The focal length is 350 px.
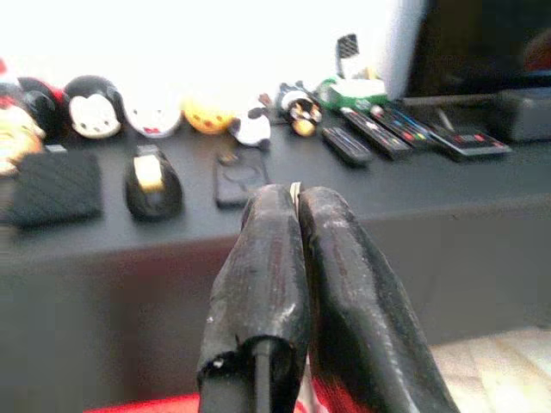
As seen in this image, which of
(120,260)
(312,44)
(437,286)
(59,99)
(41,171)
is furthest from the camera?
(312,44)

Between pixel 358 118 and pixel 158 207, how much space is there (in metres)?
0.445

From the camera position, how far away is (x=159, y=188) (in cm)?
41.5

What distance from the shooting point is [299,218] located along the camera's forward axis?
85mm

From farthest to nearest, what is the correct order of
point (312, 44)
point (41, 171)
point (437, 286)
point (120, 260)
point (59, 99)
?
1. point (312, 44)
2. point (59, 99)
3. point (437, 286)
4. point (41, 171)
5. point (120, 260)

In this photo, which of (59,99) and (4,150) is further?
(59,99)

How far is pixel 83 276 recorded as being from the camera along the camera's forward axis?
15.29 inches

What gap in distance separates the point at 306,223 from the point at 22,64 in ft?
2.487

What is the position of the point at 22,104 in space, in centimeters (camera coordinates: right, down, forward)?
(-39.8, -15.5, 54.2)

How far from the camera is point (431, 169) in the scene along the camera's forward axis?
1.828 feet

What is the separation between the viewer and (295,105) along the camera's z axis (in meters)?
0.666

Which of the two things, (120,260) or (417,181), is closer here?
(120,260)

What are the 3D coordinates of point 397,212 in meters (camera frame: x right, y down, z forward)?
(0.161, 0.014, 0.453)

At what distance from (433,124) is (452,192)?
0.231 metres

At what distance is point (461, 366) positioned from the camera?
34.90 inches

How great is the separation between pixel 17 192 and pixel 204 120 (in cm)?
30.9

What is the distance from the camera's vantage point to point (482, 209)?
0.468 metres

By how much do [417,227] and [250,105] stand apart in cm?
35.0

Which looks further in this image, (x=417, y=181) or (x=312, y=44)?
(x=312, y=44)

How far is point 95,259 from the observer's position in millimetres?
381

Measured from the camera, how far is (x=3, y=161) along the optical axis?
49.5 cm

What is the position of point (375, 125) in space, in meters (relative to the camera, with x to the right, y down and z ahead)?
(0.194, -0.149, 0.661)

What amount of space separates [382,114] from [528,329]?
1.730ft
